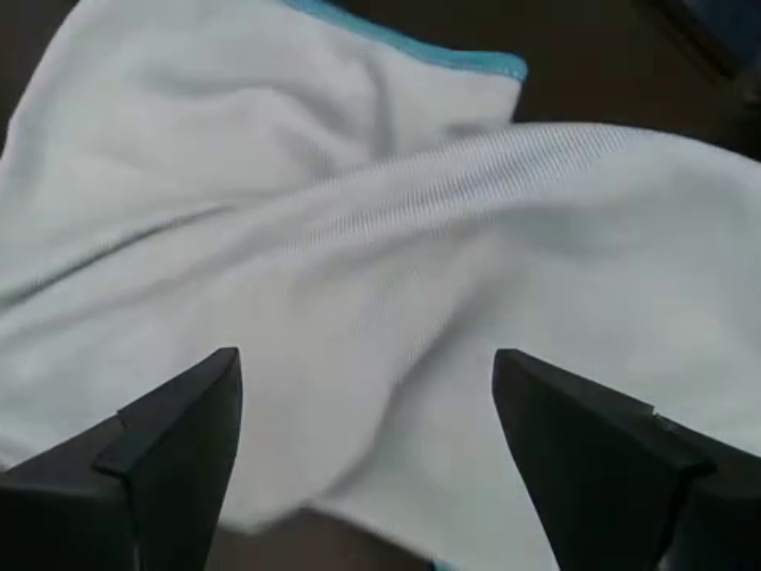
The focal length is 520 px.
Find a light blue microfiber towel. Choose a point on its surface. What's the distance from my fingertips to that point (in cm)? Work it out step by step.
Where the fingertips would meet: pixel (375, 382), depth ≈ 11.0 cm
Light blue microfiber towel: pixel (340, 206), depth ≈ 15.1 cm
Ahead = object depth - fingertip depth = 15.1 - 11.0 = 4.1 cm
Right of the fingertips ≈ -0.6 cm
Down from the fingertips ≈ -4.4 cm
Total distance = sqrt(ahead^2 + right^2 + down^2) = sqrt(4.1^2 + (-0.6)^2 + (-4.4)^2) = 6.0 cm
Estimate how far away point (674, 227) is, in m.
0.141
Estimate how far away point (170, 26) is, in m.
0.188
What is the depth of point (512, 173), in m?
0.138
